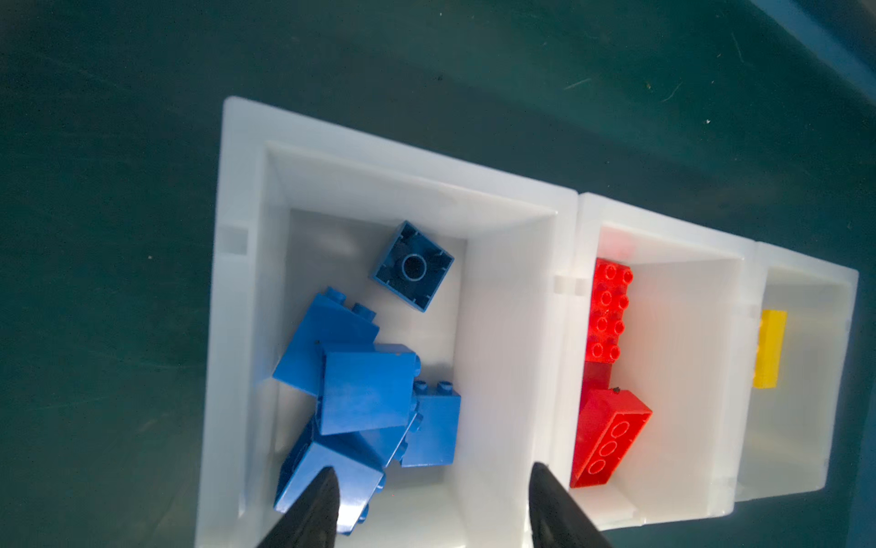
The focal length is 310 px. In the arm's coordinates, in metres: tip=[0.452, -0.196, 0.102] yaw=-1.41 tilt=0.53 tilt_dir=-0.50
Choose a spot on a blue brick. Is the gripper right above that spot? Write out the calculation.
Blue brick: pixel (369, 375)
Where the gripper would land: (396, 410)
Gap right in the picture: about -0.012 m
Gap up in the picture: about 0.016 m
Picture right, in the arm's axes = (cos(yaw), sin(yaw)) = (cos(-1.41), sin(-1.41)) = (0.160, -0.987)
Picture up, in the arm's axes = (-sin(yaw), cos(yaw)) = (0.987, 0.160)
Move = gap right * picture right + gap up * picture up = -0.012 * (0.160, -0.987) + 0.016 * (0.987, 0.160) = (0.014, 0.014) m
New position = tip + move = (0.452, -0.196) + (0.014, 0.014) = (0.466, -0.182) m
Distance to move = sqrt(0.014^2 + 0.014^2) = 0.01980 m
Lined up (within 0.02 m)? 0.01980 < 0.02, so yes
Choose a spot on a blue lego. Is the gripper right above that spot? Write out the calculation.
Blue lego: pixel (415, 263)
Where the gripper would land: (396, 410)
Gap right in the picture: about 0.016 m
Gap up in the picture: about 0.060 m
Picture right, in the arm's axes = (cos(yaw), sin(yaw)) = (cos(-1.41), sin(-1.41)) = (0.160, -0.987)
Picture up, in the arm's axes = (-sin(yaw), cos(yaw)) = (0.987, 0.160)
Move = gap right * picture right + gap up * picture up = 0.016 * (0.160, -0.987) + 0.060 * (0.987, 0.160) = (0.062, -0.006) m
New position = tip + move = (0.452, -0.196) + (0.062, -0.006) = (0.514, -0.202) m
Distance to move = sqrt(0.062^2 + (-0.006)^2) = 0.062 m
Lined up (within 0.02 m)? 0.062 >= 0.02, so no
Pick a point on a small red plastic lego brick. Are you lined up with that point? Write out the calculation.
Small red plastic lego brick: pixel (612, 417)
Where the gripper would land: (396, 410)
Gap right in the picture: about 0.134 m
Gap up in the picture: about -0.026 m
Picture right, in the arm's axes = (cos(yaw), sin(yaw)) = (cos(-1.41), sin(-1.41)) = (0.160, -0.987)
Picture up, in the arm's axes = (-sin(yaw), cos(yaw)) = (0.987, 0.160)
Move = gap right * picture right + gap up * picture up = 0.134 * (0.160, -0.987) + (-0.026) * (0.987, 0.160) = (-0.004, -0.136) m
New position = tip + move = (0.452, -0.196) + (-0.004, -0.136) = (0.448, -0.332) m
Distance to move = sqrt((-0.004)^2 + (-0.136)^2) = 0.136 m
Lined up (within 0.02 m)? 0.136 >= 0.02, so no
